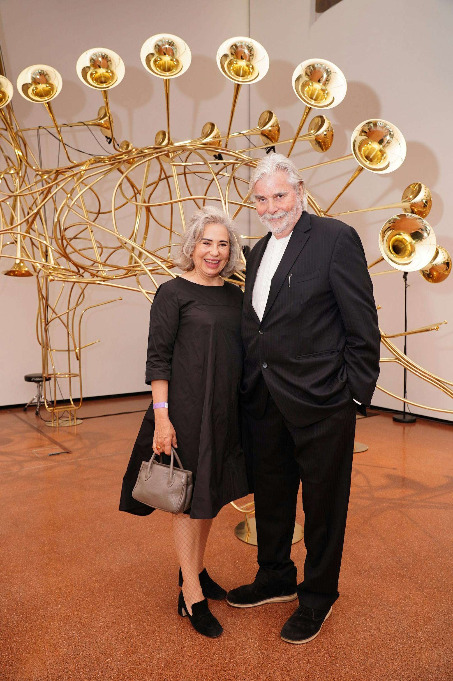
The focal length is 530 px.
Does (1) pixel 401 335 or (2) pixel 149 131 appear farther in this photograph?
(2) pixel 149 131

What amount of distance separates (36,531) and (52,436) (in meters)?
2.43

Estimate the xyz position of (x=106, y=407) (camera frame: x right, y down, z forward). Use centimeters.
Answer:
(-161, 90, 705)

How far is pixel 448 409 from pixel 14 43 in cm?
704

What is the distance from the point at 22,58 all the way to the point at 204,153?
2686 millimetres

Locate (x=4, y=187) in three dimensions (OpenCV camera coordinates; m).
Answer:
(-3.01, -2.07, 7.12)

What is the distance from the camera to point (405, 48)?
244 inches

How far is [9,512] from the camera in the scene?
10.8ft

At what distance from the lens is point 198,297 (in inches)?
78.6

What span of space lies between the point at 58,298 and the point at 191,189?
358 centimetres

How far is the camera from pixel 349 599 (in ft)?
7.41

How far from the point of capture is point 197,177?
852 centimetres

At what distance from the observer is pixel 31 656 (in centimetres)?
188

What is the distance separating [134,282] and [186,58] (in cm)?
550

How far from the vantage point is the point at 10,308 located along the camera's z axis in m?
6.91

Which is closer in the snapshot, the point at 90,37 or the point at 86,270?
the point at 86,270

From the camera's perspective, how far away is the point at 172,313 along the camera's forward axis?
77.1 inches

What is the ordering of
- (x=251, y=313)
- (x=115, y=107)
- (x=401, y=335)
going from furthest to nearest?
(x=115, y=107) → (x=401, y=335) → (x=251, y=313)

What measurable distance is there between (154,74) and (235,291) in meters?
1.47

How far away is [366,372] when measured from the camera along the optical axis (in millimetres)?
1790

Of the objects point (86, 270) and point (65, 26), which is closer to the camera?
point (86, 270)

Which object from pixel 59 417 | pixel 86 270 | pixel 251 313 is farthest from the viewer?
pixel 59 417

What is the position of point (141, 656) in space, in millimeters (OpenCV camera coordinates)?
(-301, 1125, 1867)
